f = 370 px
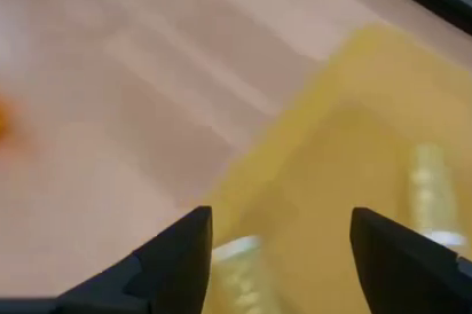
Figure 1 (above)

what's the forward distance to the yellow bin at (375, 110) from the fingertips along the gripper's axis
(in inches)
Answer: About 6.2 inches along the axis.
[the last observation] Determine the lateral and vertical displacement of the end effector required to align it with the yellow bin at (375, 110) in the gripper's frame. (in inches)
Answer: Move 3.0 inches to the right and 0.1 inches up to align with the yellow bin at (375, 110).
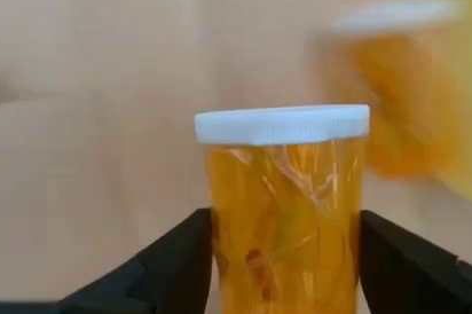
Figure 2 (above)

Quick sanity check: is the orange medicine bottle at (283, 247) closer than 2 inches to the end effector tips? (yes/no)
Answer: yes
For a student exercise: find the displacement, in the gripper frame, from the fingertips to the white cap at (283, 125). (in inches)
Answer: Go 0.1 inches to the left, 1.4 inches up and 0.5 inches back.
